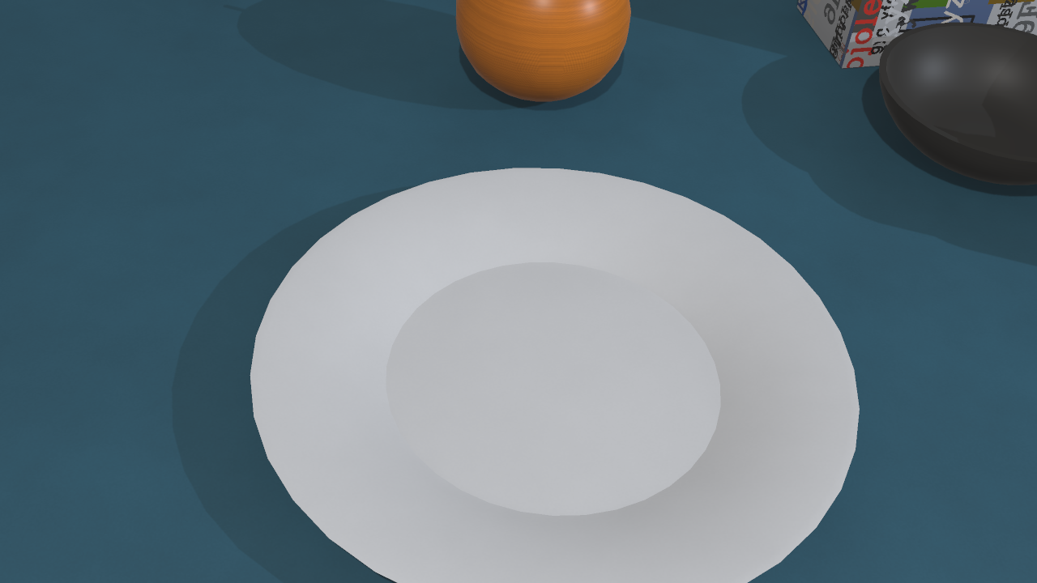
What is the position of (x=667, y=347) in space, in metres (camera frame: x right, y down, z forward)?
(0.052, 0.020, 0.389)

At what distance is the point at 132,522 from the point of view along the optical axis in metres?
0.33

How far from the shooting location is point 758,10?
567 mm

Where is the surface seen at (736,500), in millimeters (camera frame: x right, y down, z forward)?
(65, 63, 335)

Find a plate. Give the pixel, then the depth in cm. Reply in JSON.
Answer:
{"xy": [553, 386], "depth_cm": 37.3}

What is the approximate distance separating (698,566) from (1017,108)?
303 millimetres

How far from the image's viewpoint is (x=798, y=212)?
0.45 meters

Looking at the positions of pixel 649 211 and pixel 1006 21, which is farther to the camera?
pixel 1006 21

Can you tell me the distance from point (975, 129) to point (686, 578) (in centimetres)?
28.4

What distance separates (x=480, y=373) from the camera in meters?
0.38

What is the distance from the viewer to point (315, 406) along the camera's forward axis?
0.35 m

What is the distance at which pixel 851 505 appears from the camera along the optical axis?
35.0 cm

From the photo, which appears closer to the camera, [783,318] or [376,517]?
[376,517]

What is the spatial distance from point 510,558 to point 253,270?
15.8cm

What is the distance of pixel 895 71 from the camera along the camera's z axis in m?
0.49

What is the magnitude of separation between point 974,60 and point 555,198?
0.22 metres

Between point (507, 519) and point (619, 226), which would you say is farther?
point (619, 226)

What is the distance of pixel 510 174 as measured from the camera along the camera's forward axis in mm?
436
